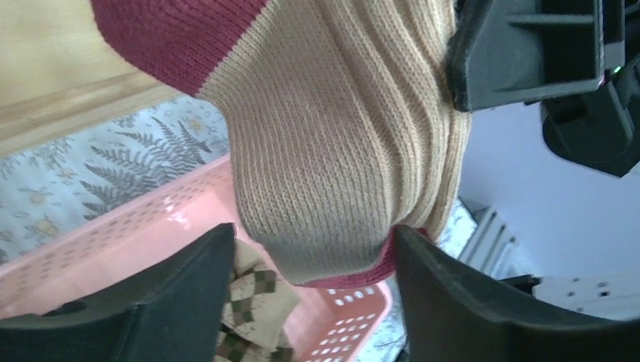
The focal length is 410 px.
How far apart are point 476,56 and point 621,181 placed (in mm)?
696

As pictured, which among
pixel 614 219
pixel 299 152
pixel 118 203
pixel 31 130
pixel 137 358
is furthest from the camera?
pixel 614 219

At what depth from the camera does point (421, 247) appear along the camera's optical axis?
118mm

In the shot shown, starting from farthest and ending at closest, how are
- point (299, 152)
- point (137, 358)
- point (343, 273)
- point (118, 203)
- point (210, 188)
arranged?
point (210, 188) → point (118, 203) → point (343, 273) → point (299, 152) → point (137, 358)

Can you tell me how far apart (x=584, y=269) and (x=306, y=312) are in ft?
1.882

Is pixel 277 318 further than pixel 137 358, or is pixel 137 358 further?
pixel 277 318

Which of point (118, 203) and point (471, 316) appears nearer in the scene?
point (471, 316)

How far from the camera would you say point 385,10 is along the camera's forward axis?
95mm

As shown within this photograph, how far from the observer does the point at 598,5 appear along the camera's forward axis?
0.135 meters

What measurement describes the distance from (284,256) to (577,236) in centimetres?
75.5

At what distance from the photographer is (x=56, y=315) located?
0.223 ft

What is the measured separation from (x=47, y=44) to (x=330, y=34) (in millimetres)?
403

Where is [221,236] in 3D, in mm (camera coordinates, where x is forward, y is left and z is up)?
(138, 33, -19)

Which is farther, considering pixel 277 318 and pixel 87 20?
pixel 87 20

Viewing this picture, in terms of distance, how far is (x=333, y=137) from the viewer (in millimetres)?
105

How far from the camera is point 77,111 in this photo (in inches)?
13.59

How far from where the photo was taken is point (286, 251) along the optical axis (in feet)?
0.386

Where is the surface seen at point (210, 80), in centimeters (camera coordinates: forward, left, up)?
(10.9, 2.9, 2.7)

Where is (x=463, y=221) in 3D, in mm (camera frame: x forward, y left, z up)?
(699, -246, -70)

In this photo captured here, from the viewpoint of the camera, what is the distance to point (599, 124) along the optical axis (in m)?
0.228

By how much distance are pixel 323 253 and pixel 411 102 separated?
49 mm

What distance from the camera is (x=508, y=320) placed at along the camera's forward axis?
6.7 cm

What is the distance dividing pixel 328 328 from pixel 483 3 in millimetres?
383
